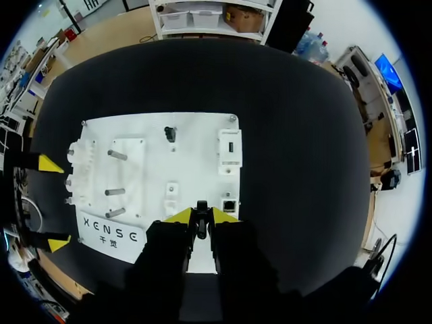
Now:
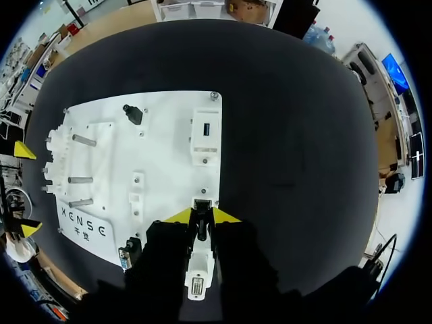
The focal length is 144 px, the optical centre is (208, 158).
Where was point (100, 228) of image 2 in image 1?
[131, 234]
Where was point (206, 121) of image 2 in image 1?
[230, 141]
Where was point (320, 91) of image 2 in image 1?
[316, 106]
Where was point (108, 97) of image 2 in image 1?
[133, 114]
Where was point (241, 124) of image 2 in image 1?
[254, 141]
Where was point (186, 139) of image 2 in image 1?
[213, 154]
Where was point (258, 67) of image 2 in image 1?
[265, 90]
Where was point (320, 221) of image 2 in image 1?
[318, 214]
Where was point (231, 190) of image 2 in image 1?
[248, 193]
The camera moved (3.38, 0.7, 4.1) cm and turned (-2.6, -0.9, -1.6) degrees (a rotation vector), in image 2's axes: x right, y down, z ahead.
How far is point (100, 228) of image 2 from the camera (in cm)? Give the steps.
Match in image 1: (131, 234)
Lens distortion: too large to triangulate
Depth by eye ≈ 14.0 cm
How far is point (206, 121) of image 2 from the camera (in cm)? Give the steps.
Match in image 1: (230, 141)
Lens distortion: small
Corrected for the turn = (230, 141) rotated by (2.6, 0.9, 1.6) degrees = (233, 135)
Parallax in x = 233 - 206 = 27 px
Pixels from centre = 233 - 208 = 25 px
Depth = (focal length * move right - pixels from centre * move ahead) / parallax = (144 * 3.38 - 25 * 4.1) / 27 = (486.72 - 102.5) / 27 = 384.22 / 27 = 14.2 cm
